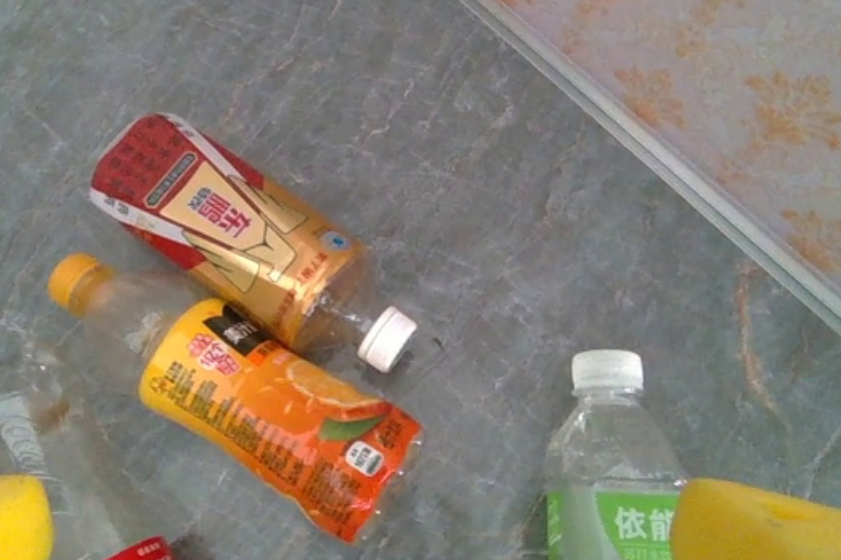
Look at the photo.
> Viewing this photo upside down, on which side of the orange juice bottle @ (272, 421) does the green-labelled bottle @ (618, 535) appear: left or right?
left
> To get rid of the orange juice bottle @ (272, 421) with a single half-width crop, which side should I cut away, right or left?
left
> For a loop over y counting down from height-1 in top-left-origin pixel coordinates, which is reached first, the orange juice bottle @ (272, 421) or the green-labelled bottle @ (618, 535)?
the green-labelled bottle
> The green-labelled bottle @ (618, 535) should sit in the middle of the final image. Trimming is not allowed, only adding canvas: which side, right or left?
right
